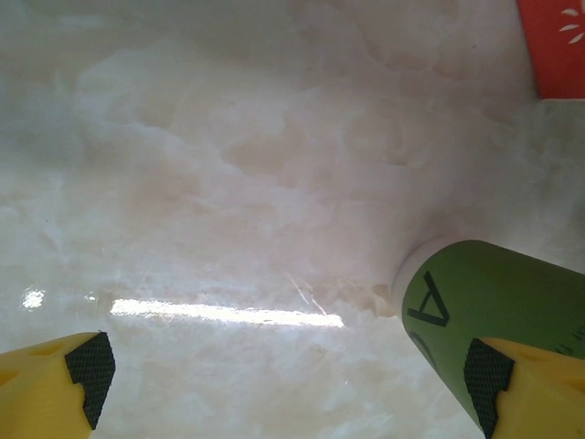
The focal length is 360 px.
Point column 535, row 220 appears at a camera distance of 21.1 cm.
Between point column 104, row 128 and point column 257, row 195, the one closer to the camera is point column 104, row 128.
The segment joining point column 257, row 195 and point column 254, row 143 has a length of 2.3 cm.
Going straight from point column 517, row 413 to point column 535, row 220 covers 17.3 cm.
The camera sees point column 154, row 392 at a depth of 17.6 cm.
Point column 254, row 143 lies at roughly 15.1 cm from the camera.
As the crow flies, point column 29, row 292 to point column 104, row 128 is 7.4 cm.
